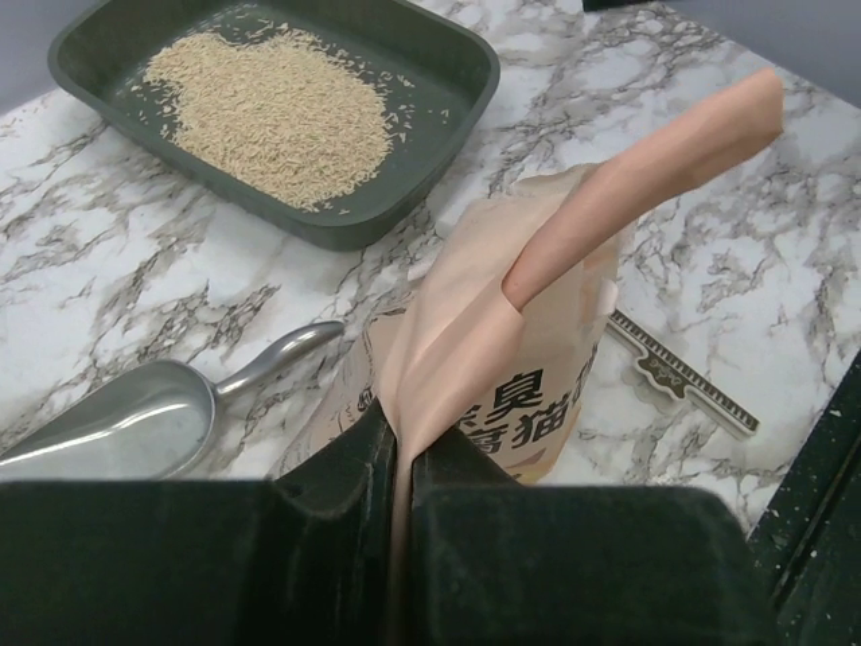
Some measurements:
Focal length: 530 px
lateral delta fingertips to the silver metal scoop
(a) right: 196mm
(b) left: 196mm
b
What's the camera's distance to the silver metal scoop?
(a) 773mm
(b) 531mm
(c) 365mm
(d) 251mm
c
